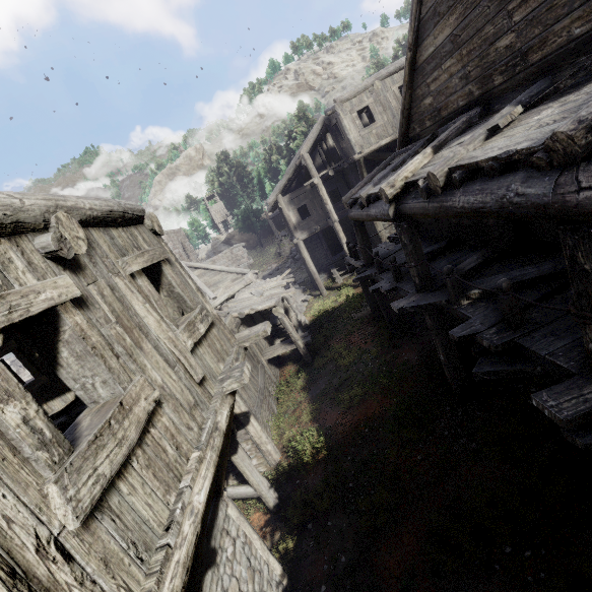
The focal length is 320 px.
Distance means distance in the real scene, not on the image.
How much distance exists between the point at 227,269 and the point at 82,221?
20959 millimetres

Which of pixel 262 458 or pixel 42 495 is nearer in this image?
pixel 42 495

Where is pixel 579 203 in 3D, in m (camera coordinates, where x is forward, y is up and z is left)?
(3.13, 0.88, -2.66)

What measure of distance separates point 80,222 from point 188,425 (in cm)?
249

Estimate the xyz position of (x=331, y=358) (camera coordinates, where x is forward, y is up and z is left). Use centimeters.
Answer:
(1548, -295, -165)

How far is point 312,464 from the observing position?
34.6 ft

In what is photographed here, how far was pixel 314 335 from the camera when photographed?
19.3 metres

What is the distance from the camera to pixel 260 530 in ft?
32.6

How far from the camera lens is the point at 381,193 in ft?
24.3

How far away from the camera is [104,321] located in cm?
309

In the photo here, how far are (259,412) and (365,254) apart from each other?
745 cm

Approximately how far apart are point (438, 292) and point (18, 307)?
7191mm

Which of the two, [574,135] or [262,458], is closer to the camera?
[574,135]

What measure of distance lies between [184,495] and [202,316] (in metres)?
2.74

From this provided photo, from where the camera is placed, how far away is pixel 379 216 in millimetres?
8452

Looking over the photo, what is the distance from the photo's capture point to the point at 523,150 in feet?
12.5

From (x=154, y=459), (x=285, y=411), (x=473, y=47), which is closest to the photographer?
(x=154, y=459)

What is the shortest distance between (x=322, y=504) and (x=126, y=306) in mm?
8188

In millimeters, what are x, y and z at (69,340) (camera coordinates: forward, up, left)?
(2662, -371, 1895)

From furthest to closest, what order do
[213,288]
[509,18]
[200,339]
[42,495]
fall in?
[213,288]
[509,18]
[200,339]
[42,495]

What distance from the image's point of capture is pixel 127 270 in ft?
12.7

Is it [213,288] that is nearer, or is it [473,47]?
[473,47]

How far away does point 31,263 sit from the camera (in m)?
2.63
